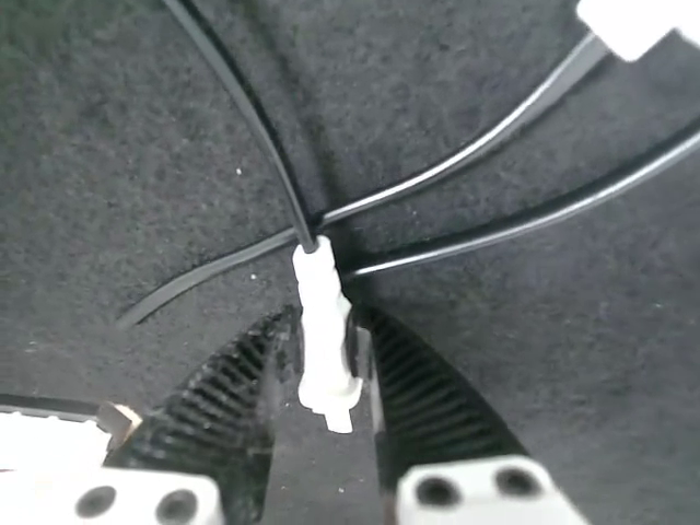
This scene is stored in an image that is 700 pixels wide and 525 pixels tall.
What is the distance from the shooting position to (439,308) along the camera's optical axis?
0.393 ft

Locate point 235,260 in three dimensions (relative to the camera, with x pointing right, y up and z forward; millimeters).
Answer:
(-26, -1, 121)

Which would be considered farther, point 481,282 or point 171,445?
point 481,282

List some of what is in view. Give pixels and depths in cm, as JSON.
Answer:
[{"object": "slim white two-prong plug", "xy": [324, 334], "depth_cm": 11.7}]

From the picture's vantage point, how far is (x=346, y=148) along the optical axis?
100mm

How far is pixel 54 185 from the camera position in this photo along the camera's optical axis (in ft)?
0.388

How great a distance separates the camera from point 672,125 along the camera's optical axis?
0.087 metres

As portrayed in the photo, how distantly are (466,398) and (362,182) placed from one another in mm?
48

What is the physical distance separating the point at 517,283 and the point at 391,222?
0.032 m

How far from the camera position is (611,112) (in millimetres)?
88

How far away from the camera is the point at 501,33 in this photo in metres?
0.083

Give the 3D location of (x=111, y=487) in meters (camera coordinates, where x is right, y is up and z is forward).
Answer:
(-0.036, -0.035, 0.076)

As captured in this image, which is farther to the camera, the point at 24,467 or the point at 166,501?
the point at 24,467

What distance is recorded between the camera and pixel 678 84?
0.083m

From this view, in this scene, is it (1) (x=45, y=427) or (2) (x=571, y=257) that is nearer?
(2) (x=571, y=257)

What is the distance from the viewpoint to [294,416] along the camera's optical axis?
153mm

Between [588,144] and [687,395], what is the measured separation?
74 millimetres

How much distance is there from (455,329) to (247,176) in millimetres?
62
